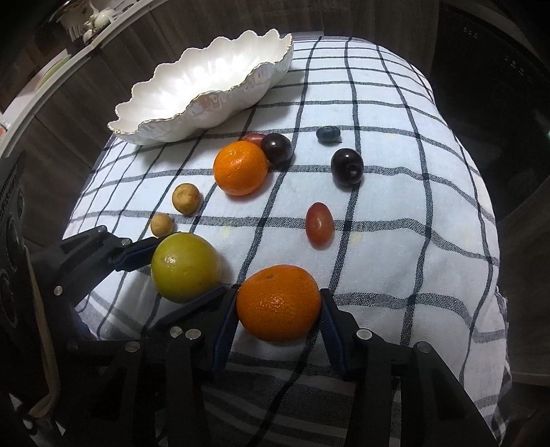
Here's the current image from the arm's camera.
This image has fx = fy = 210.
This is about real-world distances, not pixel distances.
The vector from pixel column 98, row 239 to pixel column 279, row 384 has a length of sixteen centimetres.
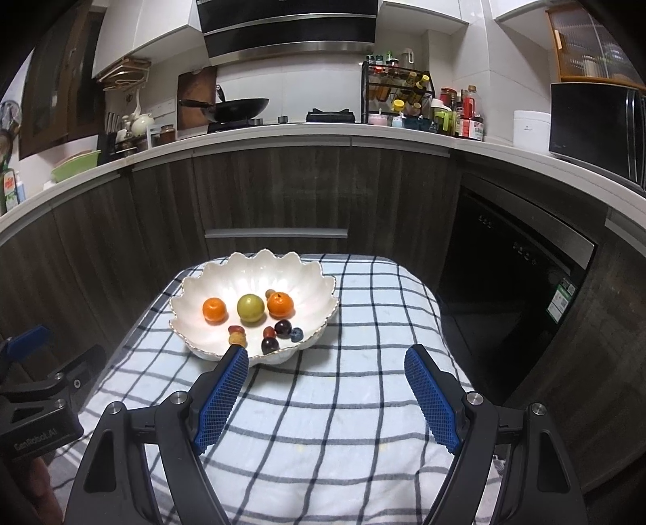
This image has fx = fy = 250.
The vector from pixel column 457, row 317 to pixel column 522, row 208 has a length of forty-eight centimetres.
